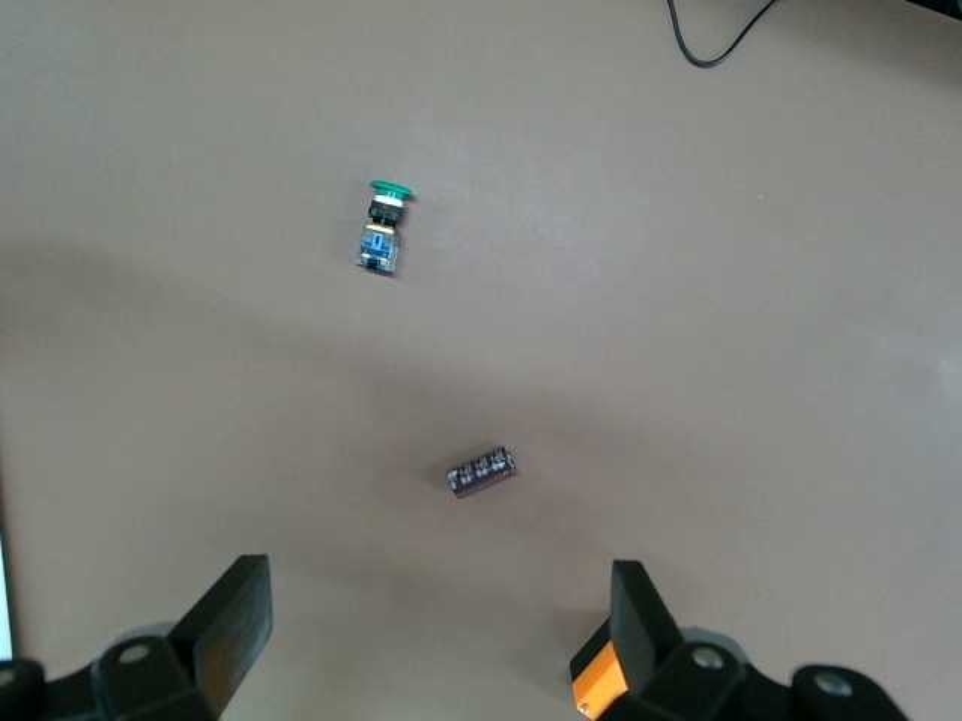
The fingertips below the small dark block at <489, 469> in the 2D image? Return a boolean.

true

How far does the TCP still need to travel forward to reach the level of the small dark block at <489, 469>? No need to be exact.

38cm

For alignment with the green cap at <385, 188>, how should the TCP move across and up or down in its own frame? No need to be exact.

7cm to the left, 17cm up

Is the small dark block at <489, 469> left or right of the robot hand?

right

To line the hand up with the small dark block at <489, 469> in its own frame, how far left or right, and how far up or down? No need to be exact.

2cm to the right, 9cm down

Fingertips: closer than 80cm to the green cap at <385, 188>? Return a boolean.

true

